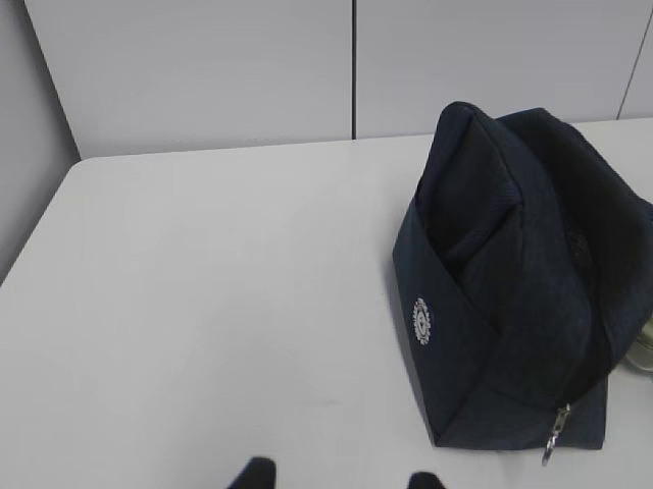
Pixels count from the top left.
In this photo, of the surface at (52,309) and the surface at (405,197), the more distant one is the surface at (405,197).
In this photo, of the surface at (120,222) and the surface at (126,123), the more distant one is the surface at (126,123).
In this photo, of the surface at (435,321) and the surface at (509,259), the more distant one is the surface at (435,321).
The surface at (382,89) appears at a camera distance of 74.2 centimeters.
